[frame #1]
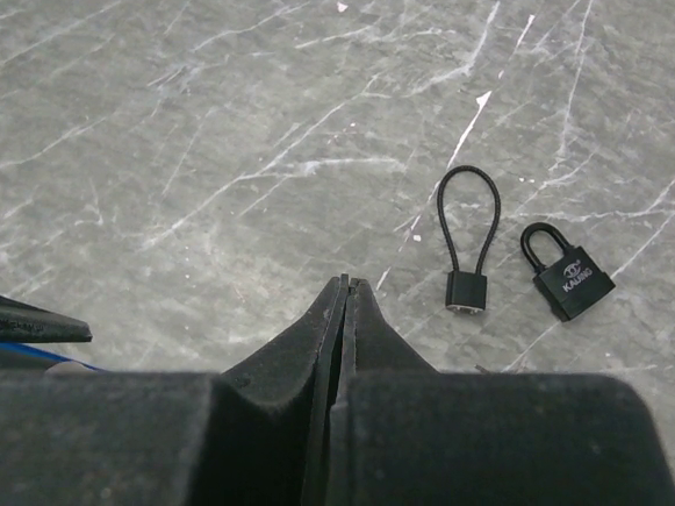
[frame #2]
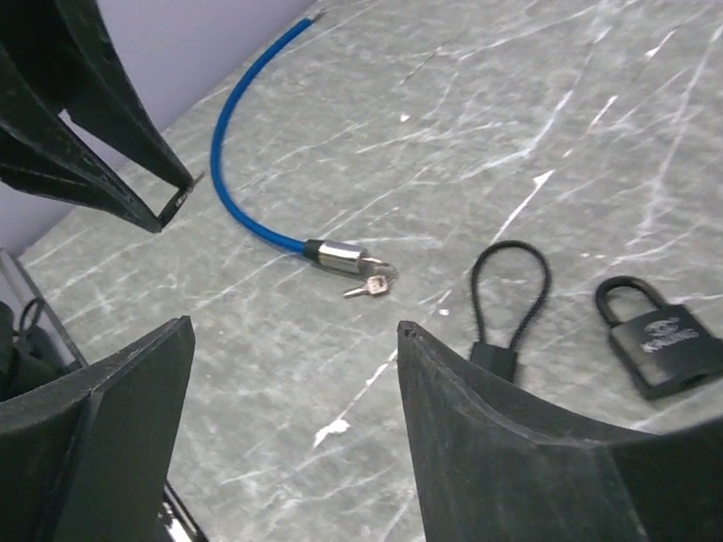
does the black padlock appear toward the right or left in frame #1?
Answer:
right
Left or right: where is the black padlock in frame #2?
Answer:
right
